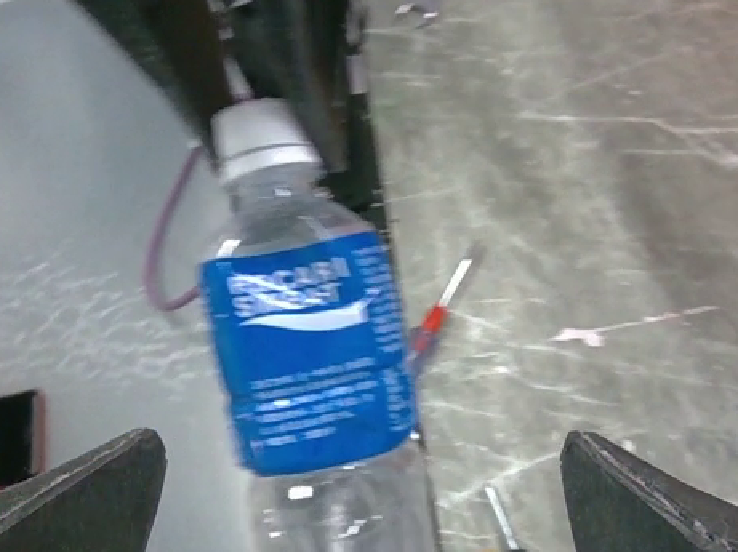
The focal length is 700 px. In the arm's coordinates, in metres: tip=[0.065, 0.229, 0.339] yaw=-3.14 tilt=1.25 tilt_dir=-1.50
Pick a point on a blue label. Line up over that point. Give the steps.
Blue label: at (303, 303)
Going straight down, the gripper lands at: (424, 512)
Gap right in the picture ≈ -0.029 m
Gap up in the picture ≈ 0.056 m
Picture right, in the arm's axes = (cos(yaw), sin(yaw)) = (cos(-3.14), sin(-3.14)) = (-1.000, -0.002)
Picture up, in the arm's axes = (-sin(yaw), cos(yaw)) = (0.002, -1.000)
Move = gap right * picture right + gap up * picture up = -0.029 * (-1.000, -0.002) + 0.056 * (0.002, -1.000) = (0.029, -0.056) m
New position = tip + move = (0.065, 0.229) + (0.029, -0.056) = (0.094, 0.173) m
Distance to move = sqrt(0.029^2 + (-0.056)^2) = 0.063 m
Lined up already (within 0.02 m)? 0.063 >= 0.02, so no
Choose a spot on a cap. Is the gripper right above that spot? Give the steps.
Cap: at (255, 130)
Going straight down, the gripper lands at: (424, 512)
Gap right in the picture ≈ -0.042 m
Gap up in the picture ≈ 0.108 m
Picture right, in the arm's axes = (cos(yaw), sin(yaw)) = (cos(-3.14), sin(-3.14)) = (-1.000, -0.002)
Picture up, in the arm's axes = (-sin(yaw), cos(yaw)) = (0.002, -1.000)
Move = gap right * picture right + gap up * picture up = -0.042 * (-1.000, -0.002) + 0.108 * (0.002, -1.000) = (0.042, -0.108) m
New position = tip + move = (0.065, 0.229) + (0.042, -0.108) = (0.107, 0.121) m
Distance to move = sqrt(0.042^2 + (-0.108)^2) = 0.116 m
Lined up (within 0.02 m)? 0.116 >= 0.02, so no
